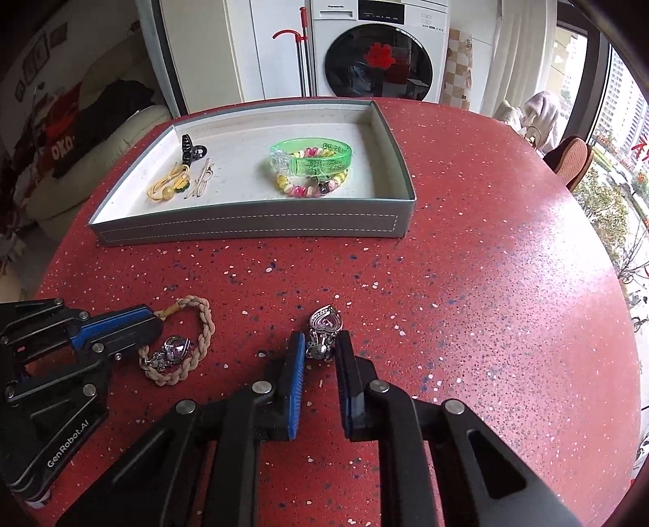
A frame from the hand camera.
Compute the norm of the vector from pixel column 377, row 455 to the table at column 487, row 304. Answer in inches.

Looks like 4.7 inches.

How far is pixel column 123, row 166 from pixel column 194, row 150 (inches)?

8.5 inches or so.

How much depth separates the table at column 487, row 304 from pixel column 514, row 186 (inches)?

Around 2.8 inches deeper.

